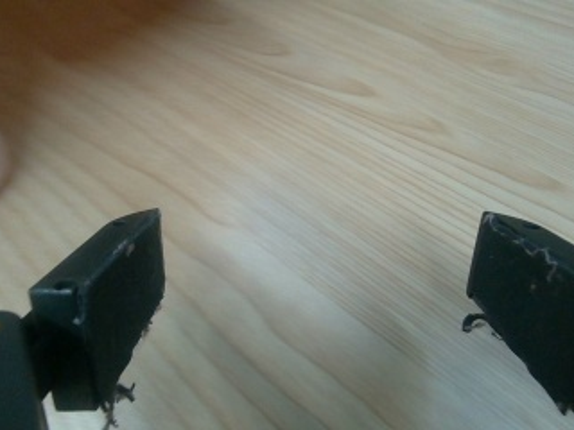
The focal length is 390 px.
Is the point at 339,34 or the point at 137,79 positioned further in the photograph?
the point at 339,34

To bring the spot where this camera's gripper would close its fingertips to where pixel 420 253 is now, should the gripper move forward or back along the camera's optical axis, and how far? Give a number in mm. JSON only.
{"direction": "forward", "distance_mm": 23}

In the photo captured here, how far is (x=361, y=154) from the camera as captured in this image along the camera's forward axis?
160 mm

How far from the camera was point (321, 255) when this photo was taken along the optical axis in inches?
5.29

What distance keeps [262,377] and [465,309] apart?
0.222ft

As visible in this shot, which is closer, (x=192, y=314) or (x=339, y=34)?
(x=192, y=314)

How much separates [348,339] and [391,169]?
0.234 feet

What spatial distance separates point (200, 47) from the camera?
196mm

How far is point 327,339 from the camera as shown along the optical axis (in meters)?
0.119

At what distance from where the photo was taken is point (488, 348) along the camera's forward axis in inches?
4.68

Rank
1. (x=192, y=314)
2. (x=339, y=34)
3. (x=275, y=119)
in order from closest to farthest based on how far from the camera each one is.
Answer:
1. (x=192, y=314)
2. (x=275, y=119)
3. (x=339, y=34)

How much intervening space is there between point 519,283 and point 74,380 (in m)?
0.087

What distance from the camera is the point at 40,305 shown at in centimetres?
6.2

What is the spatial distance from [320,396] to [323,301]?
0.028 metres

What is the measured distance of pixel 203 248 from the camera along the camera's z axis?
0.134 meters

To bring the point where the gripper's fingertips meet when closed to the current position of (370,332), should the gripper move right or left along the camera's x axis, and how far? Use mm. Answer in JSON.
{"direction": "right", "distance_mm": 20}

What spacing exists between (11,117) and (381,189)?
160 millimetres

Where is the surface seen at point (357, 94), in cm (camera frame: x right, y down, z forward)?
(3.2, -5.6, 18.0)

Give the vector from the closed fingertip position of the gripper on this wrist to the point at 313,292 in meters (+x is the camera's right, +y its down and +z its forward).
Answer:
(0.002, 0.017, 0.014)

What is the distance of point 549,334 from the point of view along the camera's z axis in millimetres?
74

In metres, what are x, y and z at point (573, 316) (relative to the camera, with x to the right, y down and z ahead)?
(0.050, 0.018, 0.069)

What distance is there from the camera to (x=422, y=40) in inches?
8.04

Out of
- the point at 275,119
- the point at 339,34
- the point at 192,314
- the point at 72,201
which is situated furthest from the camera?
the point at 339,34

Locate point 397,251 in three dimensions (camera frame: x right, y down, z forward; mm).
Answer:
(38, 13, 136)

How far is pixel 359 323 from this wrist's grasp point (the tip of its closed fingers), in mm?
32

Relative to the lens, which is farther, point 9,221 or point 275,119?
point 275,119
